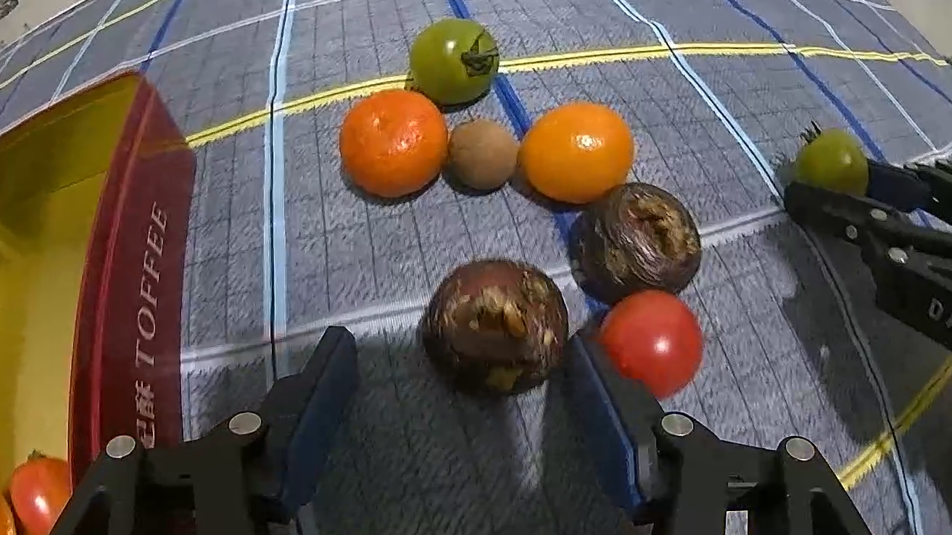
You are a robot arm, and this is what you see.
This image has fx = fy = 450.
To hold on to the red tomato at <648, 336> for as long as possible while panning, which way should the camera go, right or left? Right.
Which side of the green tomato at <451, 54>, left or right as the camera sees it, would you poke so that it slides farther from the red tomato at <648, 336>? Right.
